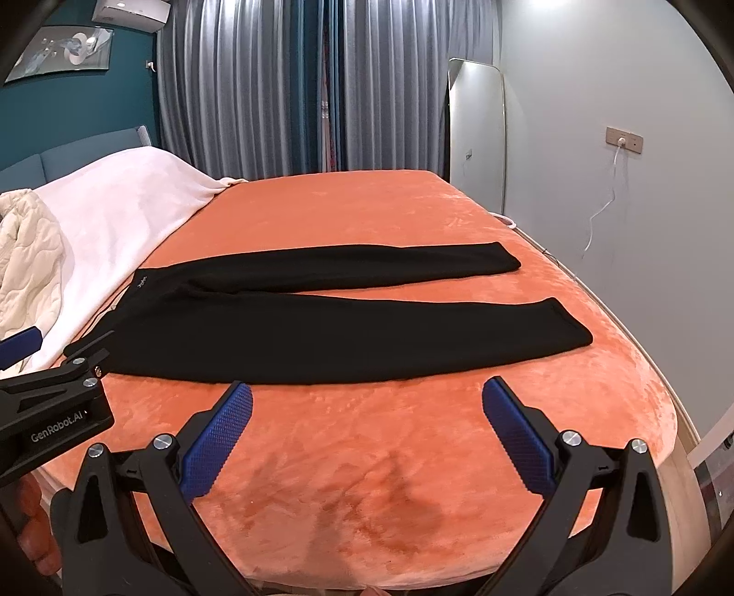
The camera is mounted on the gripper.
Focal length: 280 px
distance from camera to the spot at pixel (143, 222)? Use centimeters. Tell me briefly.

Somewhere near 60.9 centimeters.

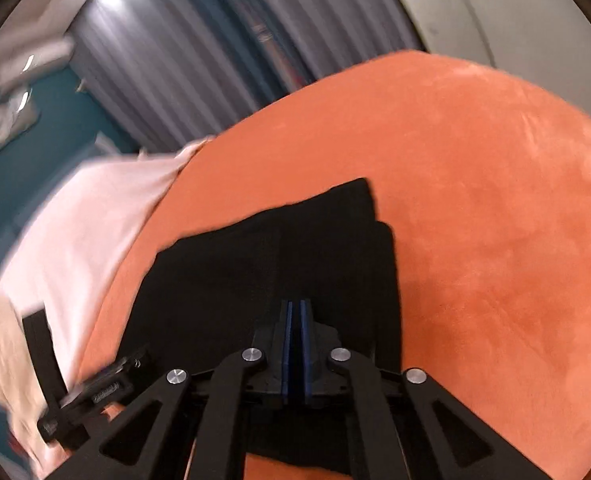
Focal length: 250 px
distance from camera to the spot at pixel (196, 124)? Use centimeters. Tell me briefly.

Somewhere near 148.7 centimeters.

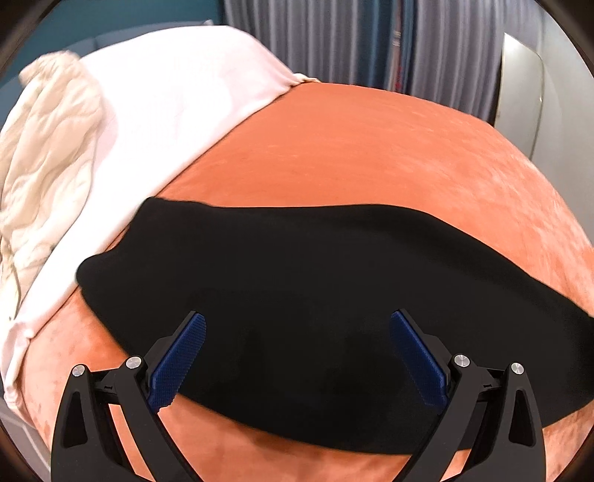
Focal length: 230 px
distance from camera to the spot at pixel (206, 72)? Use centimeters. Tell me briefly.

Somewhere near 39.1 centimeters.

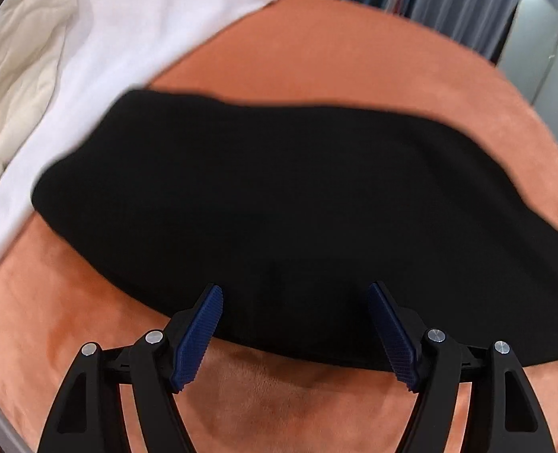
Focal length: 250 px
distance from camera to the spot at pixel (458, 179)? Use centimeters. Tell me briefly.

Somewhere near 15.5 centimeters.

